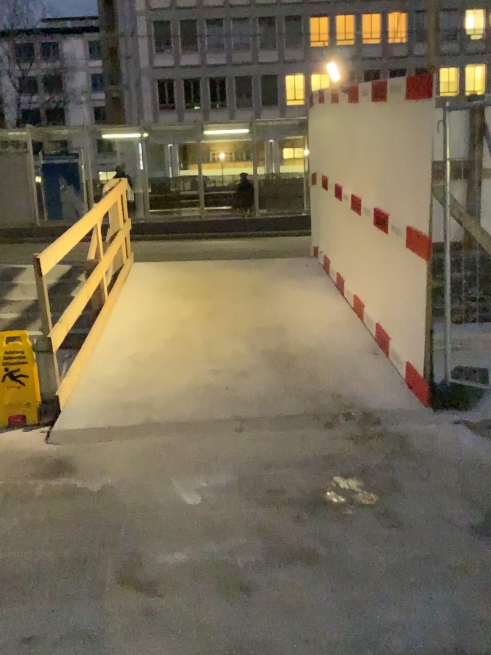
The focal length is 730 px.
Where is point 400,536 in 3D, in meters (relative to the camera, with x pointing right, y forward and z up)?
(0.66, 3.07, -0.89)

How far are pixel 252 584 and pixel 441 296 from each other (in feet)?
8.78

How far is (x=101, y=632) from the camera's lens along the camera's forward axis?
2.49m

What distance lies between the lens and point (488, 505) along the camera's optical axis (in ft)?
10.8

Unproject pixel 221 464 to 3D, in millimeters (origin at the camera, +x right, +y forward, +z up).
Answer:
(-129, 3944, -747)

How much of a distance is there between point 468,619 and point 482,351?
2.71 metres

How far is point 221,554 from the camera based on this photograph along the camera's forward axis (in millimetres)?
3001

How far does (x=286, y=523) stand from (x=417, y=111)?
2782mm

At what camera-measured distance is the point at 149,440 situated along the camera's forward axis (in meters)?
4.34

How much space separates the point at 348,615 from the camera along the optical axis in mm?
2521

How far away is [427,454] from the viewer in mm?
3949

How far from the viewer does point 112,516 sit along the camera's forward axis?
3.38 metres

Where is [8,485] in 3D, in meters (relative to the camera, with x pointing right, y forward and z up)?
(-1.23, 3.79, -0.82)

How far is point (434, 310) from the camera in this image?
4824 millimetres

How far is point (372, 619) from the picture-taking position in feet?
8.18
